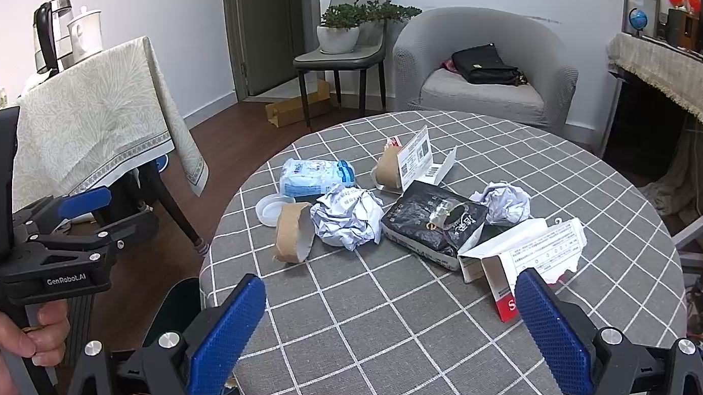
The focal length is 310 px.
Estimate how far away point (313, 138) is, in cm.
42.2
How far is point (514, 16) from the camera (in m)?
1.322
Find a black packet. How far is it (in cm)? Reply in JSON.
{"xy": [433, 224], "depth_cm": 23.6}
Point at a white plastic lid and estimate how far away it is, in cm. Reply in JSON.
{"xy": [270, 207], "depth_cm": 28.9}
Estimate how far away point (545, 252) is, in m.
0.178
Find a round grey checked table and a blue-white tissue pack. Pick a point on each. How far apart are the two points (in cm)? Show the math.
Round grey checked table: pixel (441, 348), depth ≈ 17.4 cm
Blue-white tissue pack: pixel (314, 174), depth ≈ 29.7 cm
Gap in the image plane ≈ 15.4 cm
Depth gap = 29.7 - 17.4 = 12.3 cm
Straight-line distance = √(gap in the image plane² + depth gap²) = √(15.4² + 12.3²) = 19.7 cm
